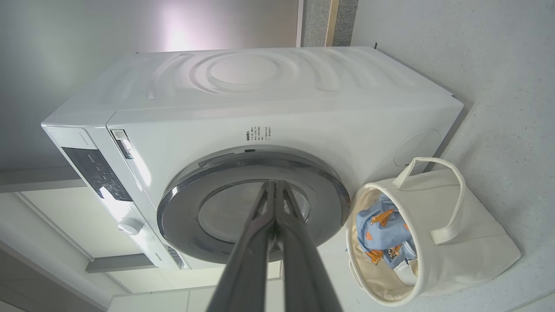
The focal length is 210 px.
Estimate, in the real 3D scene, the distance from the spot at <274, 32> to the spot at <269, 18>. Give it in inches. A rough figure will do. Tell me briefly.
distance from the spot at <274, 32> to the spot at <269, 18> is roughly 3 inches
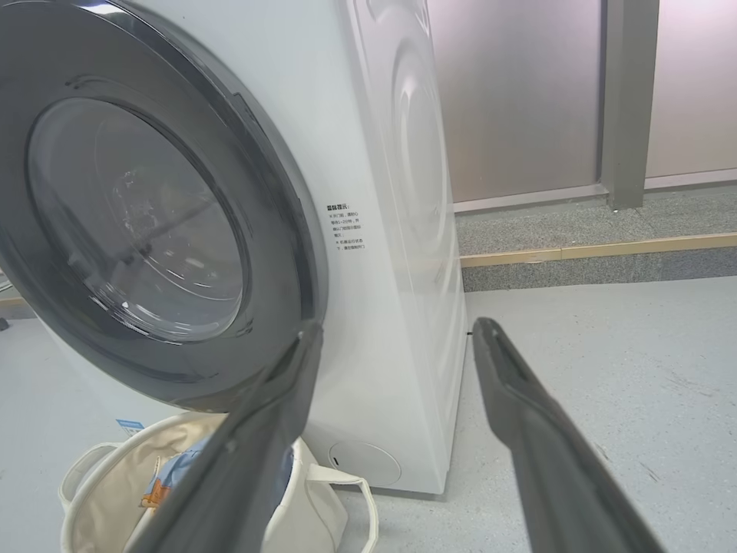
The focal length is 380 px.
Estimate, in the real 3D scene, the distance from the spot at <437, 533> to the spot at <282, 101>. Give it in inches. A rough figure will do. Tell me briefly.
distance from the spot at <437, 533> to the spot at <282, 101> is roughly 24 inches
